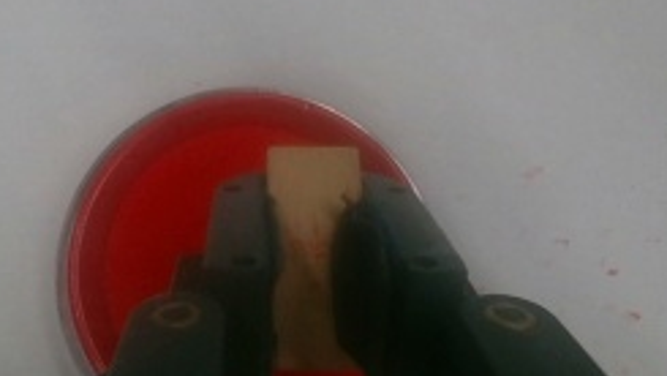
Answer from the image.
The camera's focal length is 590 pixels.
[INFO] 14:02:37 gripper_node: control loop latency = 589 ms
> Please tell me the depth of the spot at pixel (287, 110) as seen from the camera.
It's roughly 13.1 centimetres from the lens.
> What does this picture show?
A dark two-fingered gripper holds a tan, wood-like block over a round dish with a red interior on a pale surface.
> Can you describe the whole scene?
Two dark gripper fingers reach up from the bottom of the view, with a tan, wood-like block held between them. Below them is a round dish with a red interior and a shiny rim, resting on a pale surface. A few small red marks are scattered on the surface to the right.
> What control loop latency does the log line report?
589 ms
